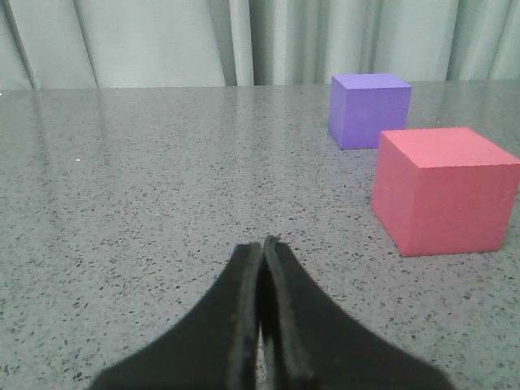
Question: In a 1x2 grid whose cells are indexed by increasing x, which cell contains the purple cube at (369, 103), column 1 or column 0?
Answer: column 1

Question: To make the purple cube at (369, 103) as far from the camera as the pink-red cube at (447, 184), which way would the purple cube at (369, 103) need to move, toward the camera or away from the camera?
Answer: toward the camera

